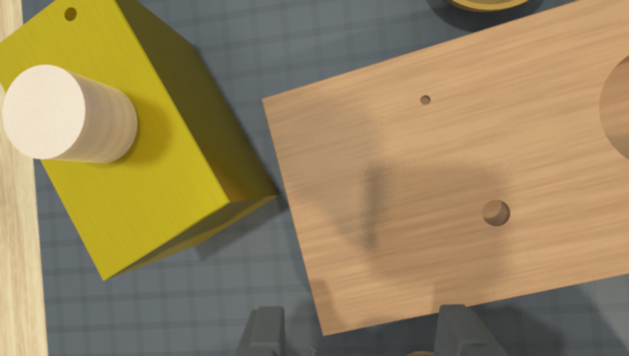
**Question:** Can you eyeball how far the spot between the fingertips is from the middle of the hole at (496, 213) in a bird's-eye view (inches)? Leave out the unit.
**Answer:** 2.5

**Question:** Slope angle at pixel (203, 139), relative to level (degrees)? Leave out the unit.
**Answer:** 90

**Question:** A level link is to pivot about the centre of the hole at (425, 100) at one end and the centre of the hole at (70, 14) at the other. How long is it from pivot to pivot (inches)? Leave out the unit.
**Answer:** 5.1

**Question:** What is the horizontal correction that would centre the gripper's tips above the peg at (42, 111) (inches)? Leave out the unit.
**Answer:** 4.3

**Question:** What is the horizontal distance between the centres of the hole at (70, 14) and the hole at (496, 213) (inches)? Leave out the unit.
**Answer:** 6.7

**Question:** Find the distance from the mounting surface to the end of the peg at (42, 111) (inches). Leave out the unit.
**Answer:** 0.8

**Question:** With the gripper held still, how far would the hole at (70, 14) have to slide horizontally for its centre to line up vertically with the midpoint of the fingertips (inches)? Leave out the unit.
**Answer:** 5.7

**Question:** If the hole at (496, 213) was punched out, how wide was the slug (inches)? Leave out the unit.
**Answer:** 0.4

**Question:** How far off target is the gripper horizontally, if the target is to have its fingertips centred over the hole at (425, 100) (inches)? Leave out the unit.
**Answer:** 3.4

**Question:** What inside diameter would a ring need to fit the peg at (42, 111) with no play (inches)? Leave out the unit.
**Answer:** 1.0

